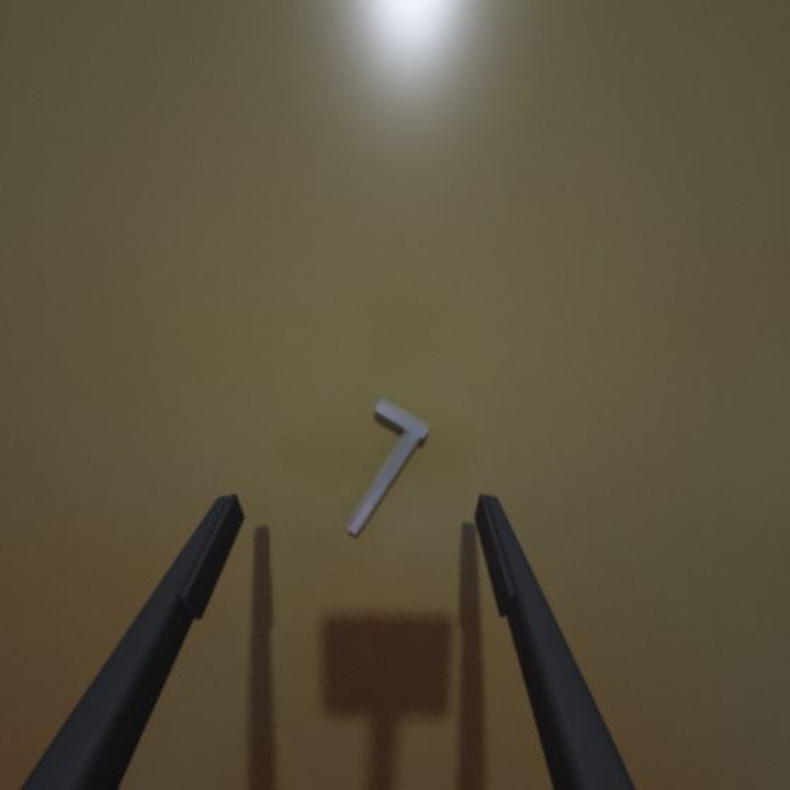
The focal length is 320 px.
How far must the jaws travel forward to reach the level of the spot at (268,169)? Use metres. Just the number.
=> 0.071
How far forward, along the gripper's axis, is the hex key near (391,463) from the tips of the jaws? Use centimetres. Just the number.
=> 2.0
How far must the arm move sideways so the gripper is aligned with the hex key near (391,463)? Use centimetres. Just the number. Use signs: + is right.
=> 1.2
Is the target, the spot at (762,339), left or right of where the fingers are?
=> right
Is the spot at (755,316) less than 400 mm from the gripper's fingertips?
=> Yes.
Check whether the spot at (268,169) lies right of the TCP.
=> No.
